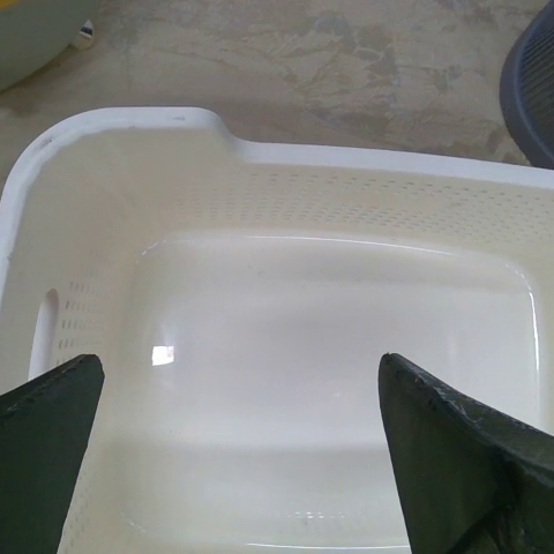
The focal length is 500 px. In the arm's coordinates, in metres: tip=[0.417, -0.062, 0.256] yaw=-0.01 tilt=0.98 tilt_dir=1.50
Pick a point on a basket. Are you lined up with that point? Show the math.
Basket: at (207, 256)
Where the gripper would land if lowered vertically: (224, 354)
Offset right in the image ≈ -0.014 m
Offset up in the image ≈ 0.075 m
Image right, in the arm's axes = (cos(yaw), sin(yaw)) = (cos(-0.01), sin(-0.01)) = (1.000, -0.010)
Image up, in the arm's axes = (-sin(yaw), cos(yaw)) = (0.010, 1.000)
Move = offset right · image right + offset up · image up = -0.014 · (1.000, -0.010) + 0.075 · (0.010, 1.000) = (-0.013, 0.075) m
Goal = tip + move = (0.417, -0.062) + (-0.013, 0.075) = (0.404, 0.013) m
Distance to move = √((-0.013)² + 0.075²) = 0.076 m
Lined up (within 0.02 m)? 0.076 ≥ 0.02, so no
